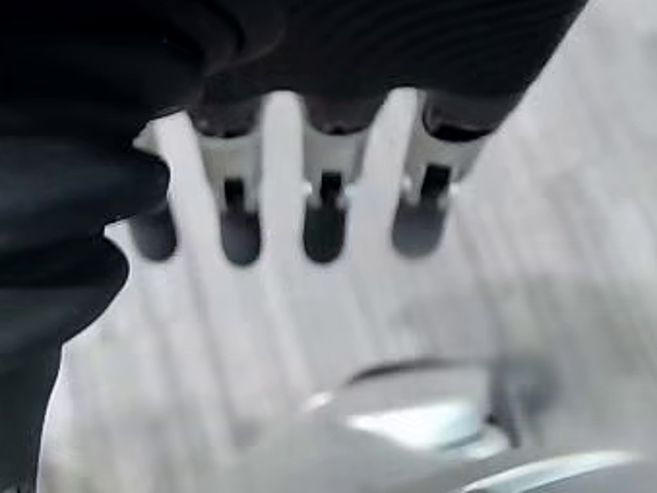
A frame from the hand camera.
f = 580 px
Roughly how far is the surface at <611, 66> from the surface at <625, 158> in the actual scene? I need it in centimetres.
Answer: 8.6
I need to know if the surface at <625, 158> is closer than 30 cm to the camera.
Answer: no
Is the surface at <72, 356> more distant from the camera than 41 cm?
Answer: yes
